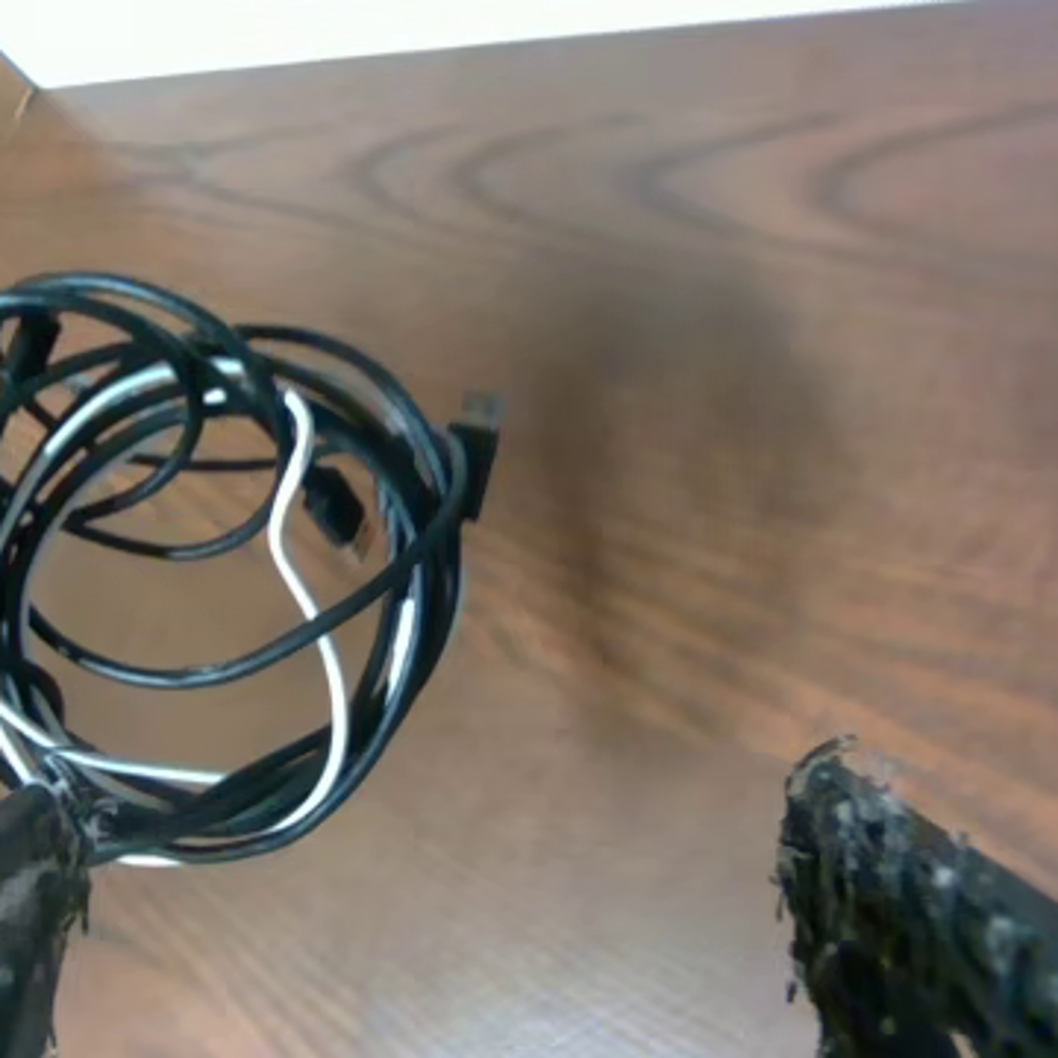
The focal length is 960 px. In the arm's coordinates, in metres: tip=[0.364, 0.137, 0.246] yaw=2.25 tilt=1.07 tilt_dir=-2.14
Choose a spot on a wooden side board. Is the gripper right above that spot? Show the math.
Wooden side board: at (889, 277)
Where the gripper would land: (838, 1036)
Gap right in the image ~ 0.077 m
Gap up in the image ~ 0.263 m
Image right, in the arm's axes = (cos(yaw), sin(yaw)) = (cos(2.25), sin(2.25)) = (-0.628, 0.778)
Image up, in the arm's axes = (-sin(yaw), cos(yaw)) = (-0.778, -0.628)
Move = gap right * image right + gap up * image up = 0.077 * (-0.628, 0.778) + 0.263 * (-0.778, -0.628) = (-0.253, -0.105) m
Goal = tip + move = (0.364, 0.137) + (-0.253, -0.105) = (0.111, 0.032) m
Length of the move = sqrt((-0.253)**2 + (-0.105)**2) = 0.274 m
Lined up (within 0.02 m)? 0.274 >= 0.02, so no
